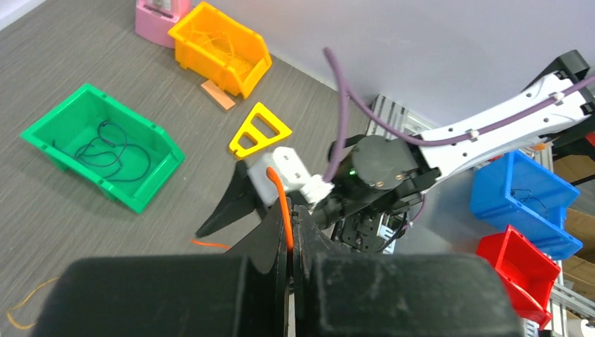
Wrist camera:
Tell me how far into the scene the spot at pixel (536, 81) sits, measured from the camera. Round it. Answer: 36 cm.
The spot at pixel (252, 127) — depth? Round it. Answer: 61 cm.
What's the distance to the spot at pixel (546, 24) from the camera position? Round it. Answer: 53 cm.
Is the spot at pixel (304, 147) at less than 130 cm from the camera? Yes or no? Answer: Yes.
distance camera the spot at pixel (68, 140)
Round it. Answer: 48 cm.
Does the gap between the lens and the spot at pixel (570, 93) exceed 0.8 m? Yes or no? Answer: No.
